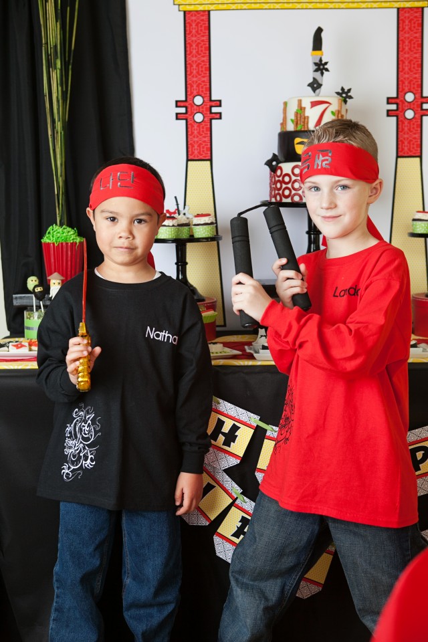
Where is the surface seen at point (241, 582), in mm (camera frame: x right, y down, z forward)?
(58, 558, 1362)

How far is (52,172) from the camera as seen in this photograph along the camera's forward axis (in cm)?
219

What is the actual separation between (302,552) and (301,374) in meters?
0.38

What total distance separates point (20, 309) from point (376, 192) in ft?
4.57

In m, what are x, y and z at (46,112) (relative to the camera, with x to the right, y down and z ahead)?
(-0.57, -0.70, 2.15)

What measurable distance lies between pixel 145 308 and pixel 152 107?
3.74ft

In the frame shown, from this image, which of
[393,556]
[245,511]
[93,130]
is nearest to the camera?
[393,556]

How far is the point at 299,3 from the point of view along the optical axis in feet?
7.30

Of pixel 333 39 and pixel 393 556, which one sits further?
pixel 333 39

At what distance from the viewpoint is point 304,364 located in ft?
4.37

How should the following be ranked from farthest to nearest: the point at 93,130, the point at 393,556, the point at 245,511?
the point at 93,130 > the point at 245,511 > the point at 393,556

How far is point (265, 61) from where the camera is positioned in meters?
2.26

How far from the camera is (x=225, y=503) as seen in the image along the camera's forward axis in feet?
5.47

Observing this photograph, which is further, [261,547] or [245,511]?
[245,511]

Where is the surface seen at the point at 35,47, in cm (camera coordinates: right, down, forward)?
(-61, -93, 217)

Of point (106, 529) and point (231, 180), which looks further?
point (231, 180)

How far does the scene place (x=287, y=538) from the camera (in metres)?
1.32

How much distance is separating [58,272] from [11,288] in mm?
358

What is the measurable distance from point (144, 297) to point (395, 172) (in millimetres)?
1331

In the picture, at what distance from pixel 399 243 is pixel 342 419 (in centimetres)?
129

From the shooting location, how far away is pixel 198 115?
228cm

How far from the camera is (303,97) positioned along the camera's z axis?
206cm

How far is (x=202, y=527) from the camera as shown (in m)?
1.68
